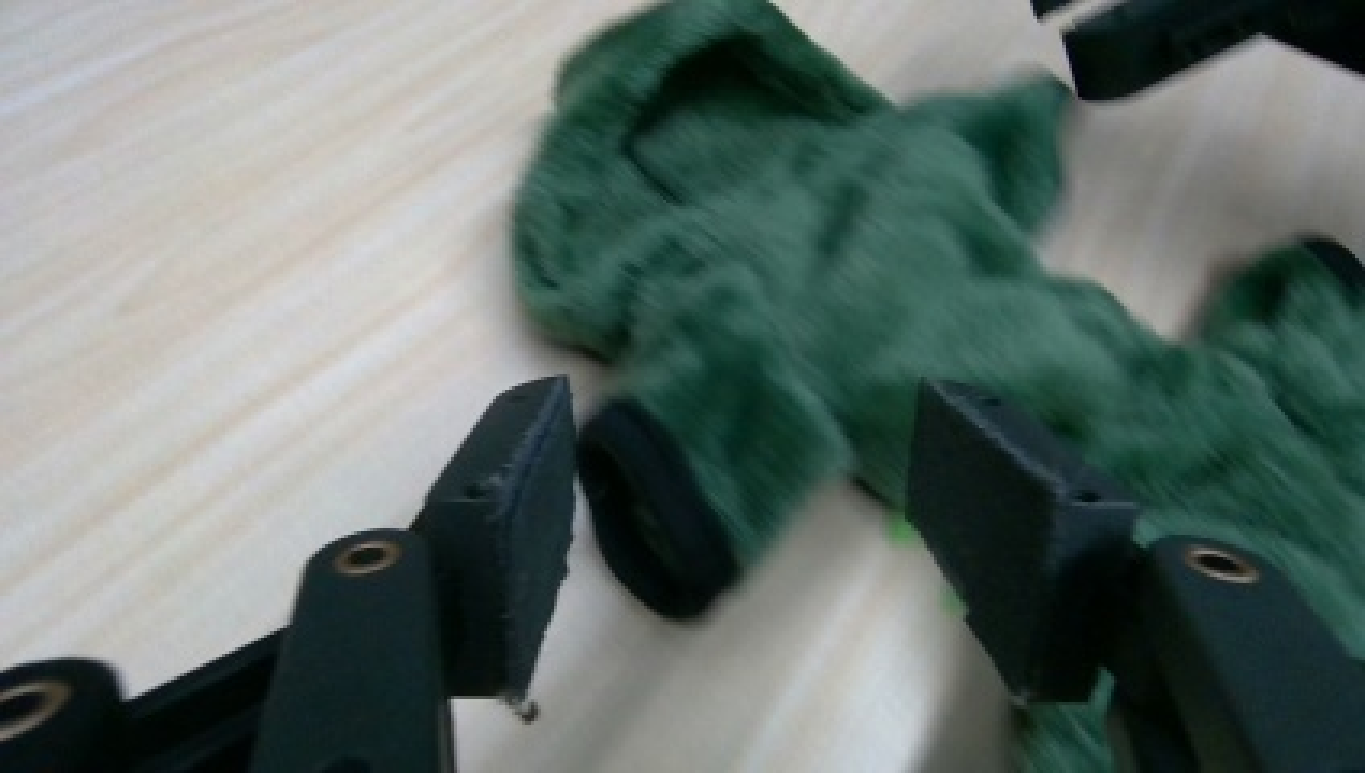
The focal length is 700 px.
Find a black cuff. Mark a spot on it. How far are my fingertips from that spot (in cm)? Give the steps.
Where the fingertips would meet: at (742, 433), depth ≈ 11.4 cm
Black cuff: at (648, 510), depth ≈ 12.9 cm
Forward = object depth - fingertip depth = 12.9 - 11.4 = 1.5 cm
Right of the fingertips ≈ -1.6 cm
Down from the fingertips ≈ 1.5 cm
Total distance = sqrt(forward^2 + right^2 + down^2) = sqrt(1.5^2 + (-1.6)^2 + 1.5^2) = 2.7 cm
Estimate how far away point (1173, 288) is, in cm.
23.0
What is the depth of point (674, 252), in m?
0.168
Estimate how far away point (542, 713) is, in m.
0.143
